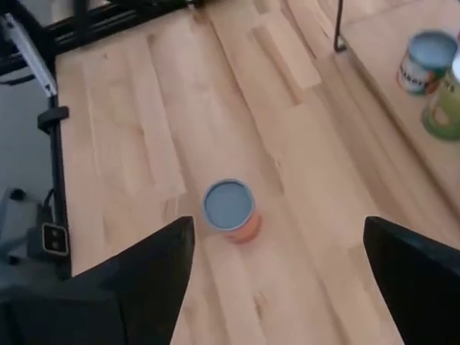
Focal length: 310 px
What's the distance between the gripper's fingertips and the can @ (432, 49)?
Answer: About 16.5 in from the can @ (432, 49).
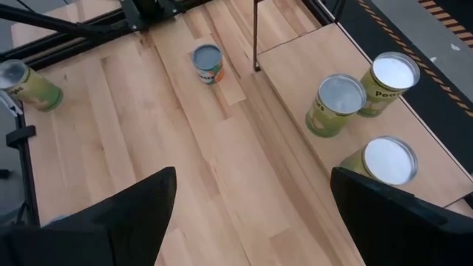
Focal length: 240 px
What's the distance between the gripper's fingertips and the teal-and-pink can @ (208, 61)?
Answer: About 17.1 in from the teal-and-pink can @ (208, 61).
